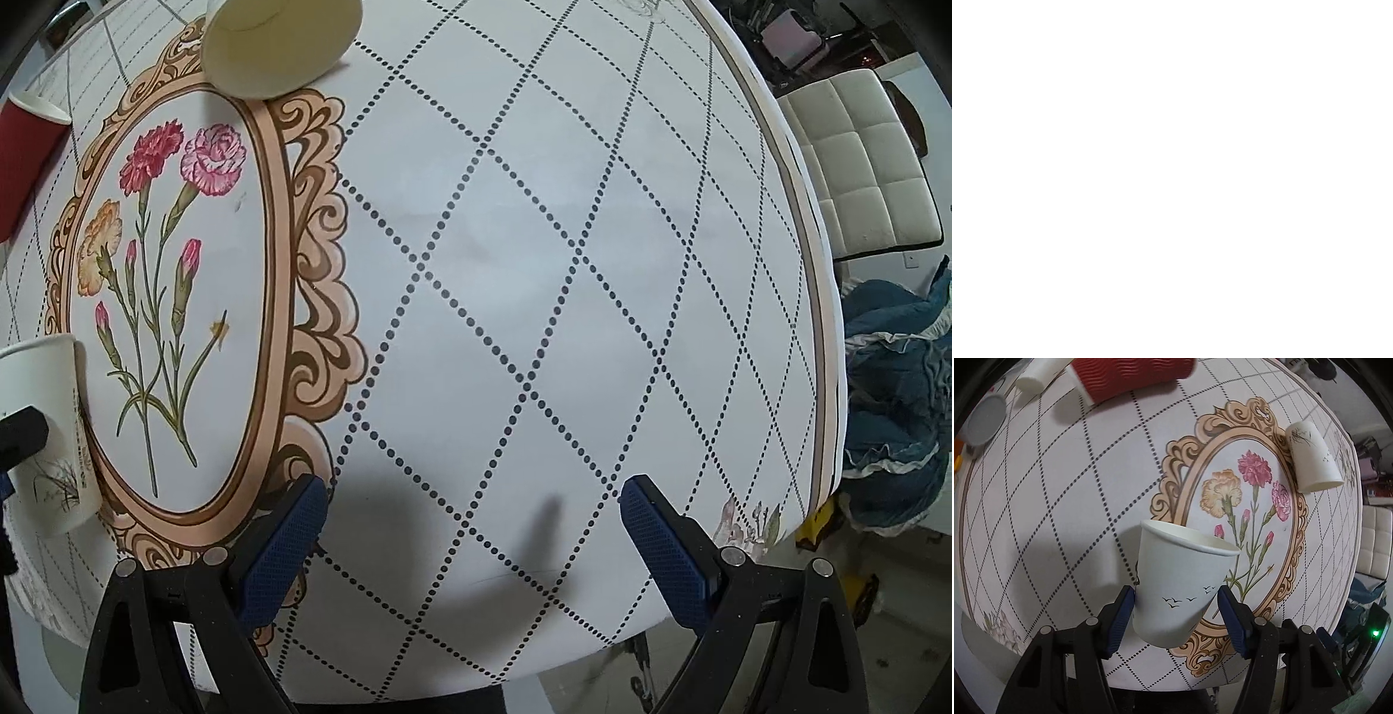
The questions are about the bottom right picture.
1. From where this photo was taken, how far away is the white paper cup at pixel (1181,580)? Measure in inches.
3.4 inches
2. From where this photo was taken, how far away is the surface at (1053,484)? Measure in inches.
4.5 inches
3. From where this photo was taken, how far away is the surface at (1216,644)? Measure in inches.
6.5 inches
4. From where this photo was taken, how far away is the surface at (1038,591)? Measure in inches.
4.7 inches
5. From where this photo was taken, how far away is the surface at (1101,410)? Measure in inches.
4.4 inches
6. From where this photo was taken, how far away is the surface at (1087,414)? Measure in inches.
4.3 inches
